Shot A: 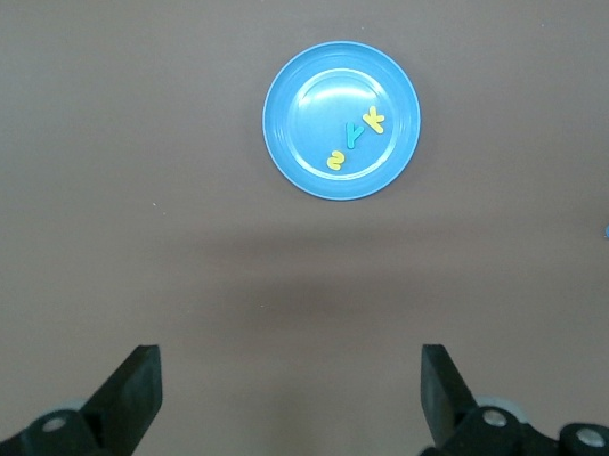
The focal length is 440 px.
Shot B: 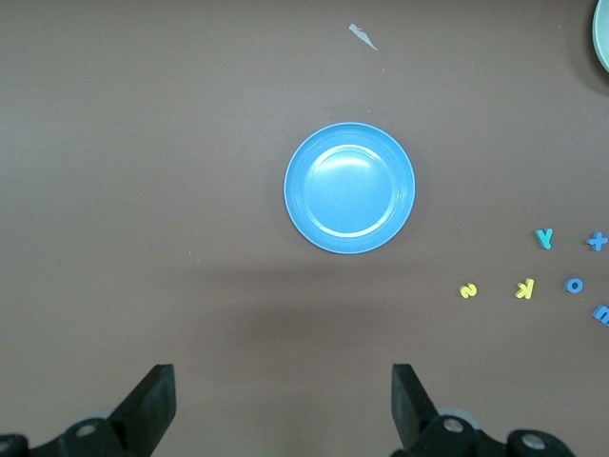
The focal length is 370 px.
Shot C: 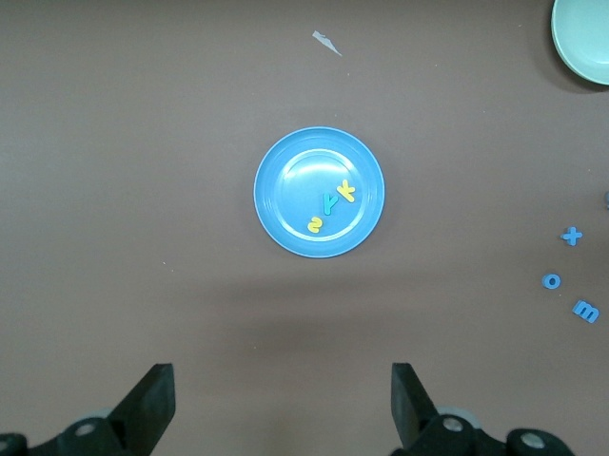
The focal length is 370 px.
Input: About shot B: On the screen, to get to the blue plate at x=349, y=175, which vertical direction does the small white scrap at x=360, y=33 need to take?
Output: down
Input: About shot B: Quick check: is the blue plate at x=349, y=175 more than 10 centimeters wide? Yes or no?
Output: yes
